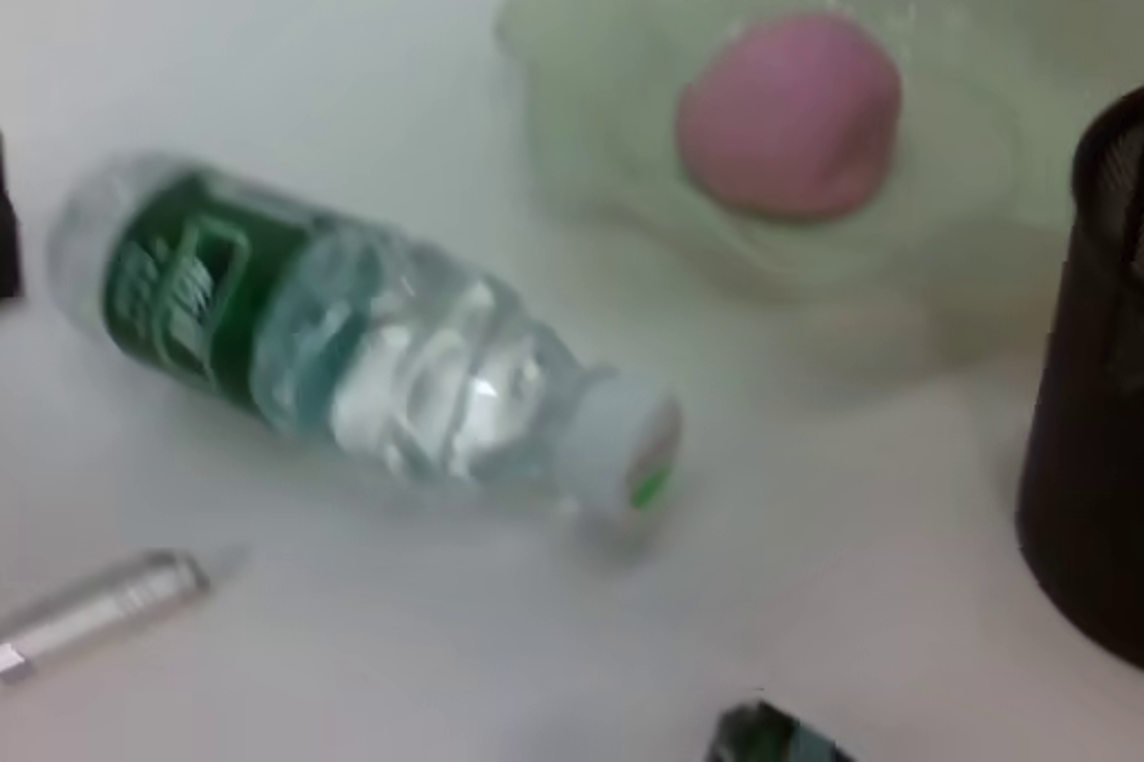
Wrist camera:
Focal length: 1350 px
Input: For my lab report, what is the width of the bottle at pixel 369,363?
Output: 56 millimeters.
